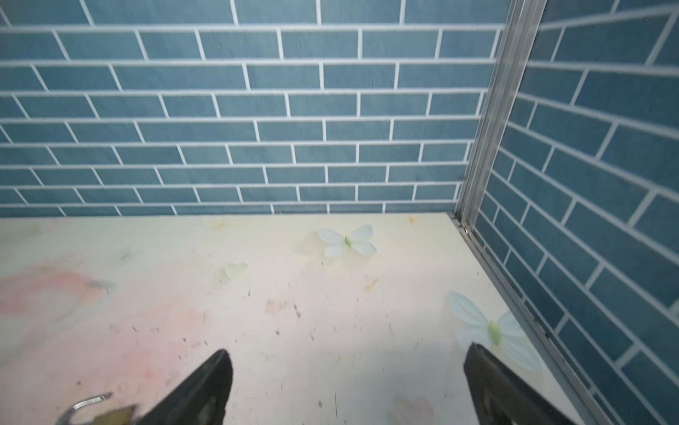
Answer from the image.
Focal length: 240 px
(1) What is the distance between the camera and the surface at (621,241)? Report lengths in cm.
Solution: 24.1 centimetres
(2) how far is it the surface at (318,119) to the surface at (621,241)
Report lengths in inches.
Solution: 16.8 inches
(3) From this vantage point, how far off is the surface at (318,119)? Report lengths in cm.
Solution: 43.4 centimetres
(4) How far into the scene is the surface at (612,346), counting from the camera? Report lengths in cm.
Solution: 25.1 centimetres
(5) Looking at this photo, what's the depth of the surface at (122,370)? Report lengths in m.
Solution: 0.254 metres
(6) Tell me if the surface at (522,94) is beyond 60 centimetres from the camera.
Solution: no
